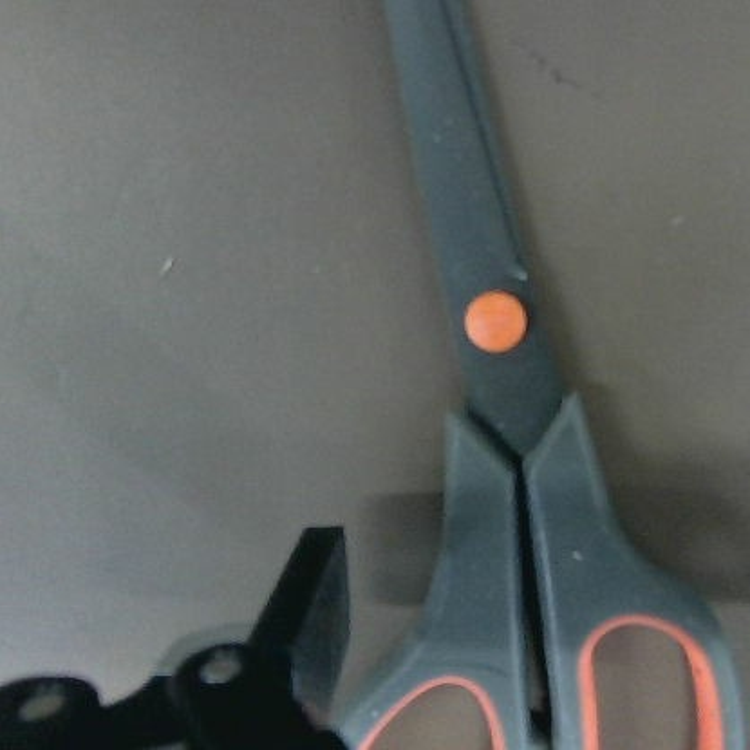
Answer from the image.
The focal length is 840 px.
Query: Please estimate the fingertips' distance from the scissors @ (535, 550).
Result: Approximately 2.6 cm.
